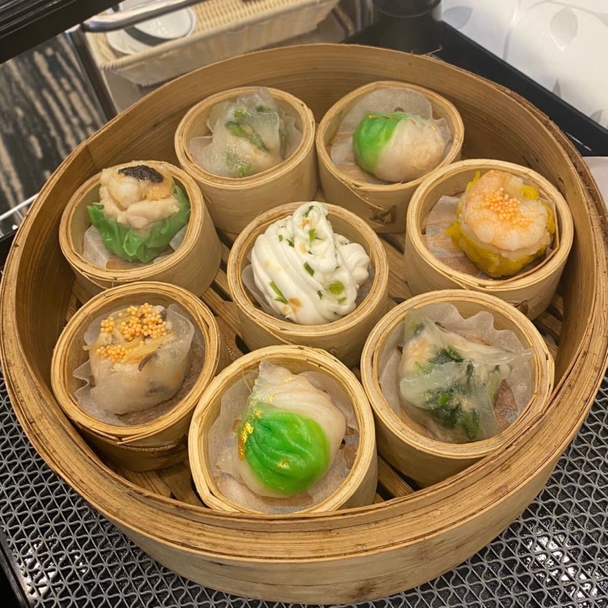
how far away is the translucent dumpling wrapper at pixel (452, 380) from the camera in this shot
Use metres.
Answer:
That's 0.385 metres.
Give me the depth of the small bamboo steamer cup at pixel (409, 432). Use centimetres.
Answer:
37.6 centimetres, roughly.
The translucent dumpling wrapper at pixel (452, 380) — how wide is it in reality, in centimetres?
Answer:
My estimate is 4.2 centimetres.
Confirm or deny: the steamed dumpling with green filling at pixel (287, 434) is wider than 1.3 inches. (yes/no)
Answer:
yes
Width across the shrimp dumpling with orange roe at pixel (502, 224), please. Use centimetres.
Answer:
4.5 centimetres
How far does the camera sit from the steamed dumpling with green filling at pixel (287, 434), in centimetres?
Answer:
About 37.0 centimetres from the camera.
